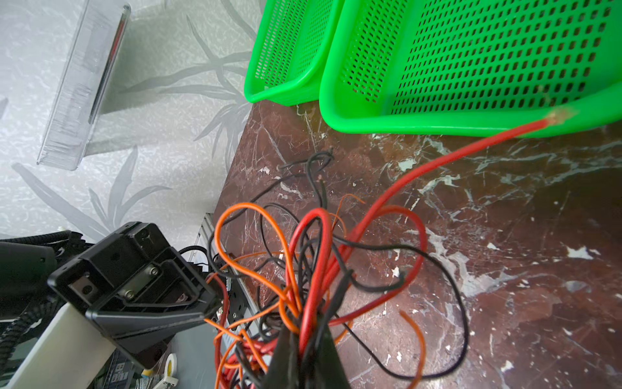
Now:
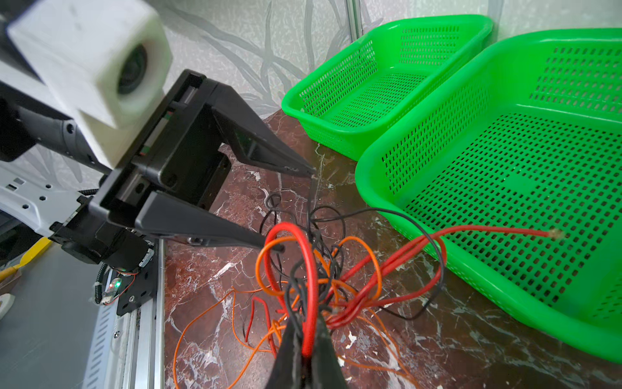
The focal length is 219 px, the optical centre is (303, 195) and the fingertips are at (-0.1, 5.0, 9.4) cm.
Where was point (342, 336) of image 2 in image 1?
[388, 252]
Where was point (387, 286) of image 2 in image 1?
[407, 188]
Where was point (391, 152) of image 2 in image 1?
[345, 67]
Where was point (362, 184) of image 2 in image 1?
[329, 120]
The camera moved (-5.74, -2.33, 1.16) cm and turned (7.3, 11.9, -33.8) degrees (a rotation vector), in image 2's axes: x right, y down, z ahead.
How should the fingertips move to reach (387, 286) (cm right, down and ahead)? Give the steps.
Match in image 1: (407, 188)
Lens distortion: small
Corrected for the turn = (407, 188) rotated by (-7.3, -11.9, 33.8) degrees = (339, 258)
Disparity in x = 339 - 387 = -48 px
Pixels from centre = 339 - 303 = 36 px
Depth = (focal length * move right - pixels from centre * move ahead) / disparity = (219 * (-5.74) - 36 * 1.16) / (-48) = (-1257.06 - 41.76) / (-48) = -1298.82 / (-48) = 27.1 cm
Right of the camera ≈ 10.4 cm
Down from the camera ≈ 10.4 cm
From the fingertips = (right, down, depth) - fingertips = (10.4, 10.4, 27.1) - (-0.1, 5.0, 9.4) = (10.5, 5.4, 17.7) cm
Is that point where the fingertips would close? no
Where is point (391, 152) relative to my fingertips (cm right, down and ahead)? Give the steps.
Match in image 1: (345, 67)
Lens distortion: small, but non-square pixels can throw off triangulation
Estimated depth ≈ 29.7 cm
Right of the camera ≈ 12.1 cm
Down from the camera ≈ -5.5 cm
From the fingertips = (right, down, depth) - fingertips = (12.1, -5.5, 29.7) - (-0.1, 5.0, 9.4) = (12.2, -10.5, 20.3) cm
Is that point where the fingertips would close? no
